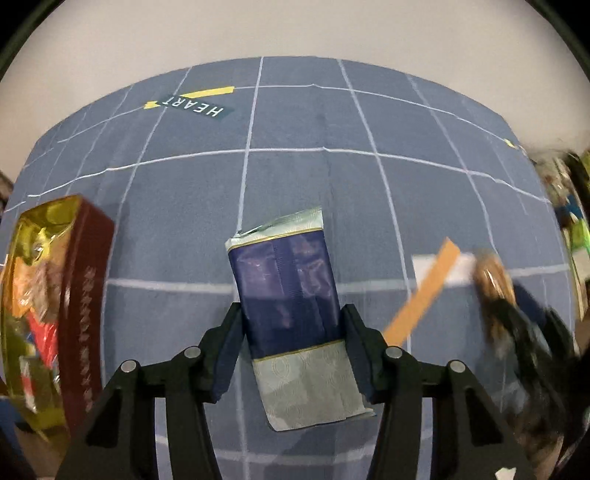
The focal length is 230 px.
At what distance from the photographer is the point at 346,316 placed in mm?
99

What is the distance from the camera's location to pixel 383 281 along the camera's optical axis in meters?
0.144

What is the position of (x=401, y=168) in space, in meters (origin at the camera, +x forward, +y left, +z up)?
(0.180, -0.097, 0.075)

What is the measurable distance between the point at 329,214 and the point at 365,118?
0.434 ft

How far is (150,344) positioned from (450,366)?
16.6 cm

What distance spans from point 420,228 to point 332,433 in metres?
0.162

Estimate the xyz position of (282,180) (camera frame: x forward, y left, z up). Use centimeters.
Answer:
(16.8, 0.9, 5.4)

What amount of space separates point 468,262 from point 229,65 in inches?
15.04

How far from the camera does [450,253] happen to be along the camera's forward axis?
154mm

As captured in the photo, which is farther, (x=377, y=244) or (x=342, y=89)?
(x=342, y=89)

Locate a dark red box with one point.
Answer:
[88, 295]

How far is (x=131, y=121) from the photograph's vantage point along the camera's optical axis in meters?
0.198

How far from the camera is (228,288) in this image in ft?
0.452

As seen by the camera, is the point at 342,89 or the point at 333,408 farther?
the point at 342,89

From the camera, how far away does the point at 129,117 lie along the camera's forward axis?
0.659 feet

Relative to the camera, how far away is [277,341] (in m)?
0.099

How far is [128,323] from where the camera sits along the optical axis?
12.5cm

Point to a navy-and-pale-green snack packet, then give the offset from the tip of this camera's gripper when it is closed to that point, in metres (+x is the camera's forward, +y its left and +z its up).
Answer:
[291,295], offset (-0.026, 0.001, 0.014)
